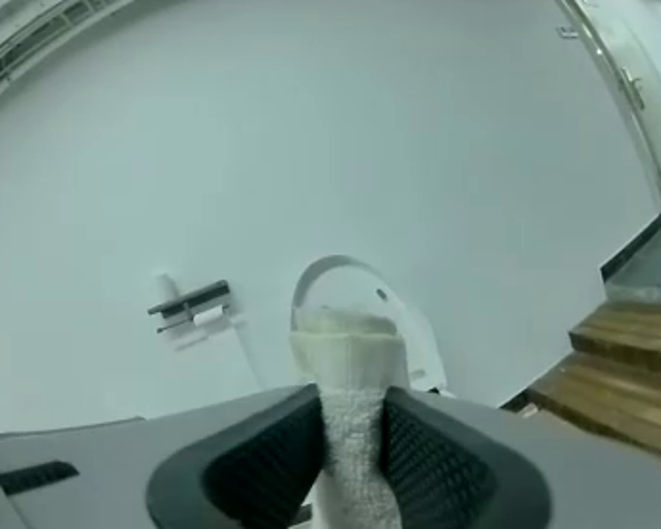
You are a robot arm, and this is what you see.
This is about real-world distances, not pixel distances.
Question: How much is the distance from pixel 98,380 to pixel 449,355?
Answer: 57.3 in

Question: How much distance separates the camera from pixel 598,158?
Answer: 47.5 in

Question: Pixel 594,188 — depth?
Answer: 47.0 in

